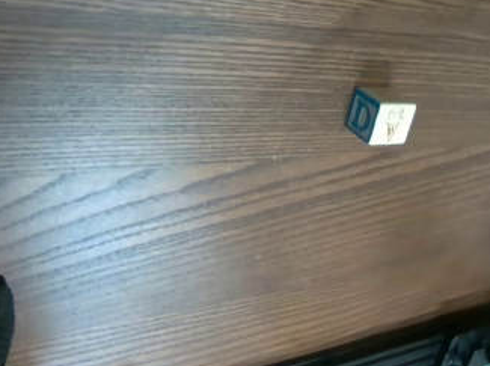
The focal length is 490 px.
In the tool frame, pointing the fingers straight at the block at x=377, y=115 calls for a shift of 0.073 m right and 0.055 m down.
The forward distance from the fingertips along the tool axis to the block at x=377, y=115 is 0.208 m.
